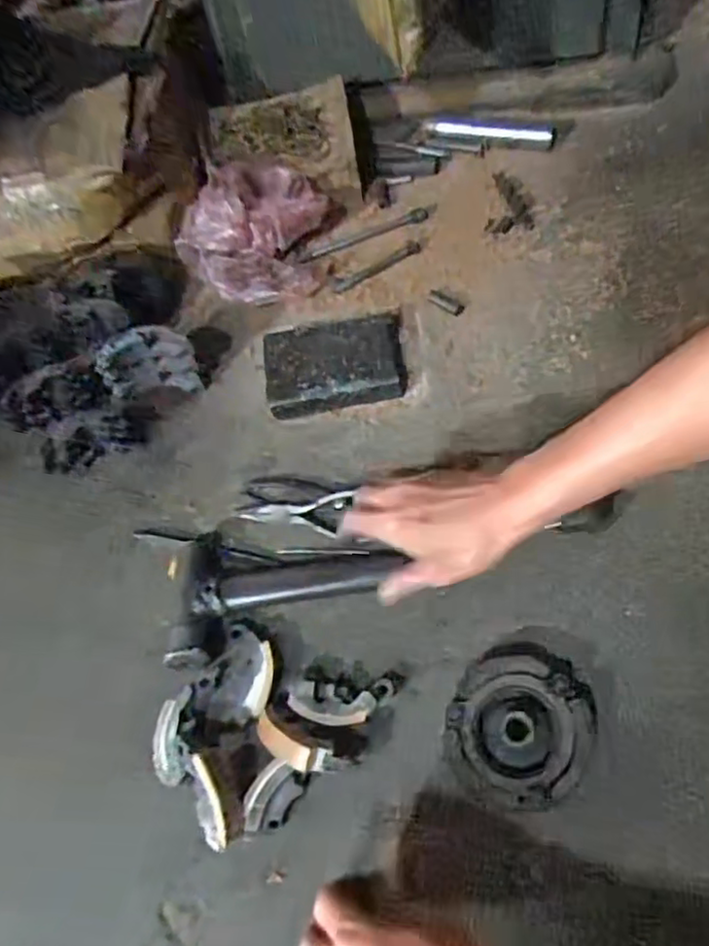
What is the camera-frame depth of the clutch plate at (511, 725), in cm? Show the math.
Edges: (520, 641), (520, 810)
Real size across the line of sight: about 11.9 cm
Size in the image = 810 - 641 = 169 px
Focal length: about 650 px
Depth = focal length * real size / size in the image = 650 * 11.9 / 169 = 45.8 cm
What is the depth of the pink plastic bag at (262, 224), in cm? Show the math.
Edges: (181, 222), (325, 222)
Real size across the line of sight: about 15.3 cm
Size in the image = 325 - 181 = 144 px
Depth = focal length * real size / size in the image = 650 * 15.3 / 144 = 69.1 cm
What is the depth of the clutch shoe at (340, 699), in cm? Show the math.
Edges: (286, 690), (400, 688)
Real size across the line of sight: about 8.3 cm
Size in the image = sqrt((400 - 286)^2 + (690 - 688)^2) = 114 px
Depth = focal length * real size / size in the image = 650 * 8.3 / 114 = 47.3 cm
